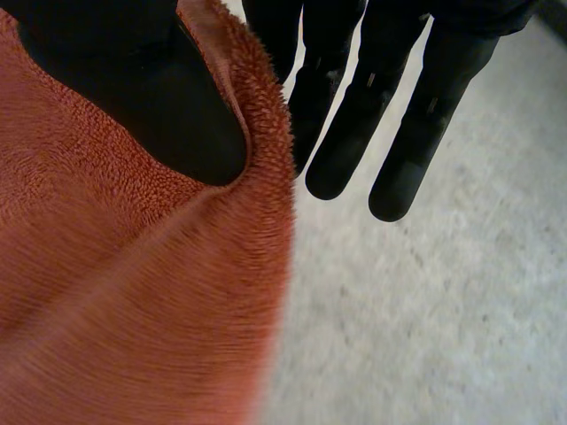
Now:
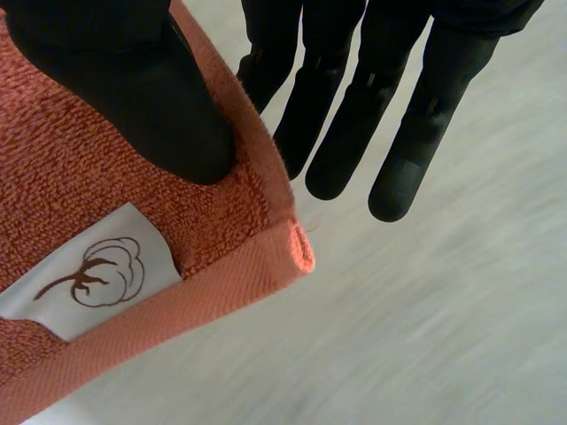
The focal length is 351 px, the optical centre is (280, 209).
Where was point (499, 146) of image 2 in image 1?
[437, 271]
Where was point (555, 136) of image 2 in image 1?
[476, 252]
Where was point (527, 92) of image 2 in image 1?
[443, 220]
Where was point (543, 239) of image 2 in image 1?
[502, 348]
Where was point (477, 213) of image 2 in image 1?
[440, 338]
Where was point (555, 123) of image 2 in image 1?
[472, 241]
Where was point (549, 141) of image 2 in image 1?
[473, 257]
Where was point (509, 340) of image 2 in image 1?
out of view
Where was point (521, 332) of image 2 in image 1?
out of view
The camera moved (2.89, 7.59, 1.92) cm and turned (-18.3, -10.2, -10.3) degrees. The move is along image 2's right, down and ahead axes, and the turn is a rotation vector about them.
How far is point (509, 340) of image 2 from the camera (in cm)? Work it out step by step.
In image 1: out of view, so can't triangulate
Depth ≈ 54.7 cm
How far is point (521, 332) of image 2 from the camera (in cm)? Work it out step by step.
In image 1: out of view, so can't triangulate
Depth ≈ 55.0 cm
